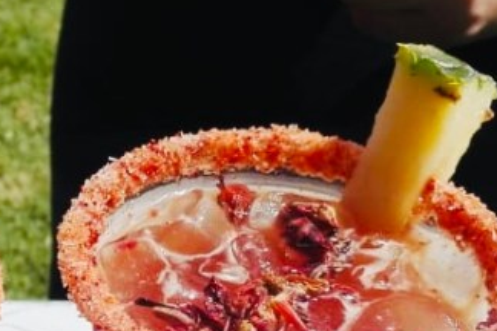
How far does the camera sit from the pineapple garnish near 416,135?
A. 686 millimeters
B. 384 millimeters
B
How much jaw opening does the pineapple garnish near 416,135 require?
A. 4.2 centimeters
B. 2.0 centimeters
B
